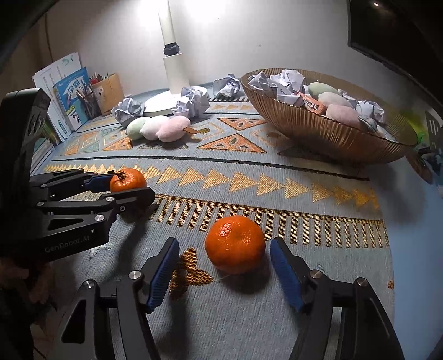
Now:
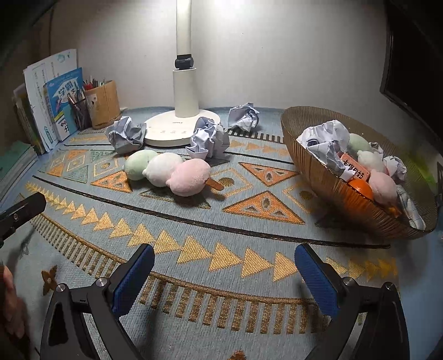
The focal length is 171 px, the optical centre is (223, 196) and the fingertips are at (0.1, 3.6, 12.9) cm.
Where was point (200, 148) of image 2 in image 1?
[182, 109]
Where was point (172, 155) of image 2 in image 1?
[161, 117]
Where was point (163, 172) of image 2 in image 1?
[154, 128]
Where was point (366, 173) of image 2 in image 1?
[323, 106]
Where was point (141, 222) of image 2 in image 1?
[136, 164]
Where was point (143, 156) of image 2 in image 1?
[140, 120]
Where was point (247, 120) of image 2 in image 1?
[228, 87]
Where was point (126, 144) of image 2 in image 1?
[129, 118]
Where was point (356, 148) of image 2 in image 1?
[317, 92]
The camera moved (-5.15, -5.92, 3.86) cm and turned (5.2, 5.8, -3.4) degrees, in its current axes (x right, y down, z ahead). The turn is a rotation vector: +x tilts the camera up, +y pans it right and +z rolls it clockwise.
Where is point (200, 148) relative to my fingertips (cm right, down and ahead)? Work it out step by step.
In image 1: (182, 109)
Lens distortion: too large to triangulate
Estimated depth: about 20.3 cm
Right of the camera: about -2.9 cm
Down from the camera: about -5.9 cm
From the fingertips = (right, down, depth) - fingertips = (-2.9, -5.9, 20.3) - (0.1, 3.6, 12.9) = (-3.0, -9.5, 7.4) cm
If I closed now, would that point be between the fingertips? no
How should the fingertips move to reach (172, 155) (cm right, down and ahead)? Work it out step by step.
In image 1: (161, 117)
Lens distortion: too large to triangulate
Estimated depth: about 19.1 cm
Right of the camera: about -6.0 cm
Down from the camera: about -4.8 cm
From the fingertips = (right, down, depth) - fingertips = (-6.0, -4.8, 19.1) - (0.1, 3.6, 12.9) = (-6.1, -8.4, 6.2) cm
If I closed now, would that point be between the fingertips? no
